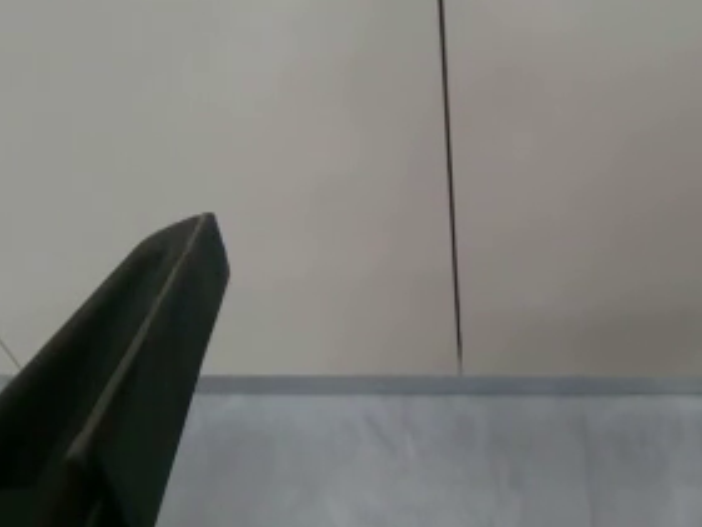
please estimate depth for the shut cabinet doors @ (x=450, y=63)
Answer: It's 0.448 m away.
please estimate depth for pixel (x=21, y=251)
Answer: It's 0.612 m away.
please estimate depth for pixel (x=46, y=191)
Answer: It's 0.562 m away.
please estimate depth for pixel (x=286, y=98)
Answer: It's 0.480 m away.
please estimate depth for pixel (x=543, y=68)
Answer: It's 0.443 m away.
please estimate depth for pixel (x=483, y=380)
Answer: It's 0.771 m away.
